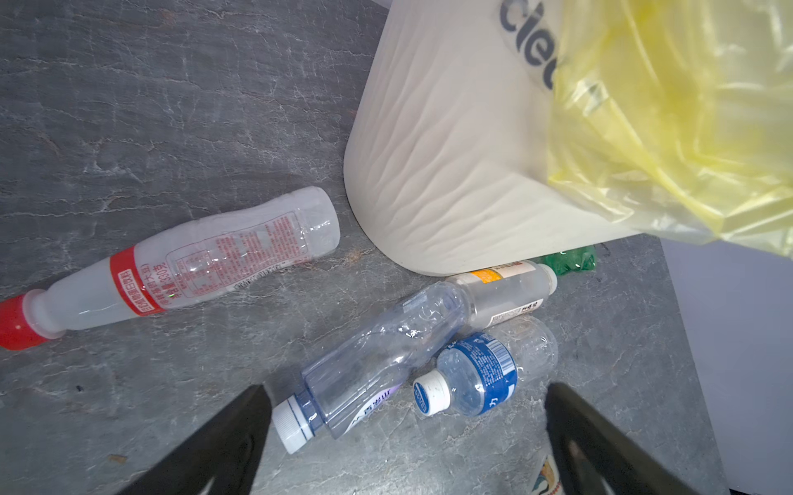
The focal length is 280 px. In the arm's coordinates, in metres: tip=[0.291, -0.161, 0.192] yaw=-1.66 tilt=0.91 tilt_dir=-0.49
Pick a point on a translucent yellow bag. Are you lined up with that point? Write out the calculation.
Translucent yellow bag: at (686, 128)
Spot straight below the gripper: (319, 377)
Gap right in the picture ~ 0.058 m
Gap up in the picture ~ 0.072 m
Picture right, in the arm's axes = (cos(yaw), sin(yaw)) = (cos(-1.66), sin(-1.66)) = (-0.089, -0.996)
Picture up, in the arm's axes = (-sin(yaw), cos(yaw)) = (0.996, -0.089)
Move = gap right * picture right + gap up * picture up = 0.058 * (-0.089, -0.996) + 0.072 * (0.996, -0.089) = (0.067, -0.064) m
New position = tip + move = (0.291, -0.161) + (0.067, -0.064) = (0.358, -0.225) m
Distance to move = sqrt(0.067**2 + (-0.064)**2) = 0.093 m
Lined up (within 0.02 m)? 0.093 >= 0.02, so no
